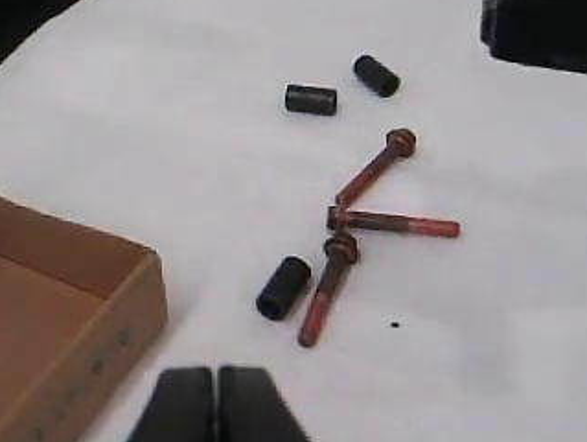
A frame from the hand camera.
Of the pair pixel (413, 378) and pixel (194, 218), the one farther out is pixel (194, 218).
Pixel (304, 214) sits 21.7 inches from the camera.
The vector from pixel (357, 383) to pixel (177, 279) has a length of 4.8 inches.
Measured from the camera, pixel (357, 383) is 17.8 inches away.
The distance between the lens and pixel (177, 279) is 20.1 inches.
The depth of pixel (435, 350) is 18.4 inches.
The estimated depth of pixel (547, 8) from the camera is 11.6 inches.
